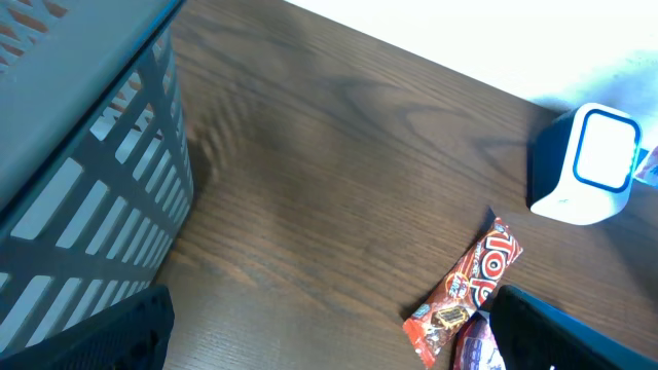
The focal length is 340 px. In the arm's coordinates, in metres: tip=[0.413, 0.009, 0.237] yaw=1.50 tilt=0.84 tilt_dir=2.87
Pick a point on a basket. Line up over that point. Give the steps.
Basket: pixel (89, 154)
Where the gripper would land: (271, 308)
Offset right in the picture ≈ -0.086 m
Offset up in the picture ≈ 0.053 m
Picture right, in the arm's axes = (cos(yaw), sin(yaw)) = (cos(1.50), sin(1.50)) = (0.071, 0.997)
Picture up, in the arm's axes = (-sin(yaw), cos(yaw)) = (-0.997, 0.071)
Move = offset right × picture right + offset up × picture up = -0.086 × (0.071, 0.997) + 0.053 × (-0.997, 0.071) = (-0.059, -0.082) m
Goal = tip + move = (0.413, 0.009) + (-0.059, -0.082) = (0.354, -0.073) m
Length of the move = √((-0.059)² + (-0.082)²) = 0.101 m
Lined up already (within 0.02 m)? 0.101 ≥ 0.02, so no
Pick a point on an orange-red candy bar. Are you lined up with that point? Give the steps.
Orange-red candy bar: pixel (465, 288)
Where the gripper would land: (271, 308)
Offset right in the picture ≈ 0.195 m
Offset up in the picture ≈ 0.022 m
Picture right, in the arm's axes = (cos(yaw), sin(yaw)) = (cos(1.50), sin(1.50)) = (0.071, 0.997)
Picture up, in the arm's axes = (-sin(yaw), cos(yaw)) = (-0.997, 0.071)
Move = offset right × picture right + offset up × picture up = 0.195 × (0.071, 0.997) + 0.022 × (-0.997, 0.071) = (-0.008, 0.196) m
Goal = tip + move = (0.413, 0.009) + (-0.008, 0.196) = (0.405, 0.205) m
Length of the move = √((-0.008)² + 0.196²) = 0.196 m
Lined up (within 0.02 m)? 0.196 ≥ 0.02, so no
